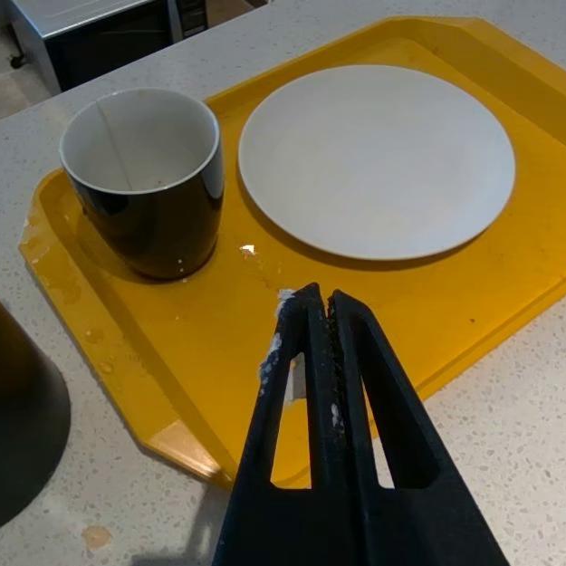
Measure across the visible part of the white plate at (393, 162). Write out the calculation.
Physical size ≈ 20.4 cm
Opposite edges: (239, 162), (513, 162)
Size in pixels = 513 - 239 = 274 px
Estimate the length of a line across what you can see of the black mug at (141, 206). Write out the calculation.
Physical size ≈ 11.2 cm
Opposite edges: (141, 89), (141, 273)
Size in pixels = 273 - 89 = 184 px
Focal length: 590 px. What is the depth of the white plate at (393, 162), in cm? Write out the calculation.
Distance from the camera = focal length × physical size / size in pixels = 590 × 20.4 / 274 = 43.9 cm
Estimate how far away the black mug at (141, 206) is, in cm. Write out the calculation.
Distance from the camera = focal length × physical size / size in pixels = 590 × 11.2 / 184 = 35.9 cm
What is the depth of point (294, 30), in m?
0.556
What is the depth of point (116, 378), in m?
0.334
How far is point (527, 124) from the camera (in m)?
0.483
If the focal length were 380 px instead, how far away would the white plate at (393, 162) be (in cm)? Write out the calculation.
Distance from the camera = focal length × physical size / size in pixels = 380 × 20.4 / 274 = 28.3 cm
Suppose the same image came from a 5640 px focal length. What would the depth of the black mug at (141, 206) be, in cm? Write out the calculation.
Distance from the camera = focal length × physical size / size in pixels = 5640 × 11.2 / 184 = 343.3 cm
